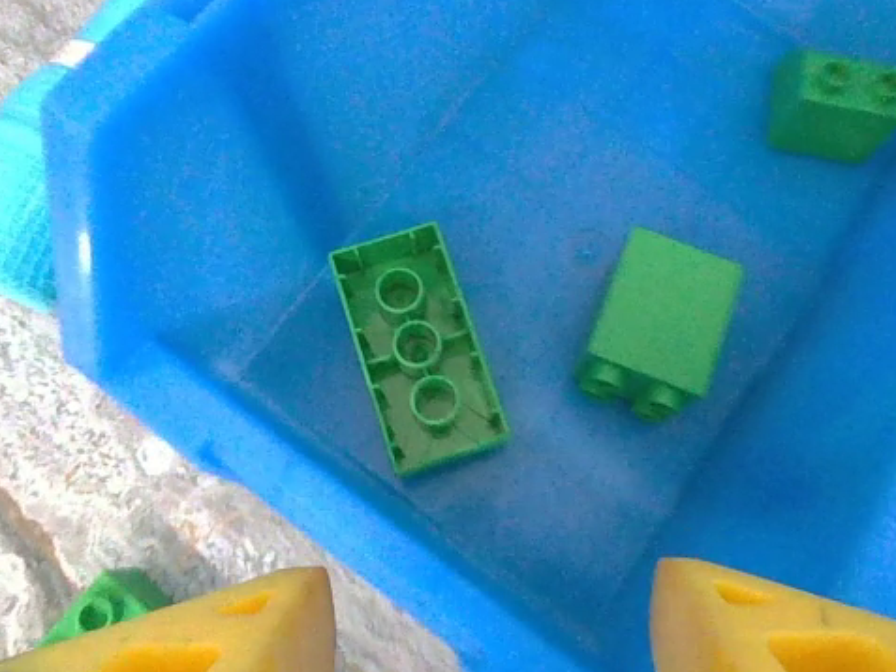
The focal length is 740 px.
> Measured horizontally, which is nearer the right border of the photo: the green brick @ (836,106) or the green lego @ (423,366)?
the green brick
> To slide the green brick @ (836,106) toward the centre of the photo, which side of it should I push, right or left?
right
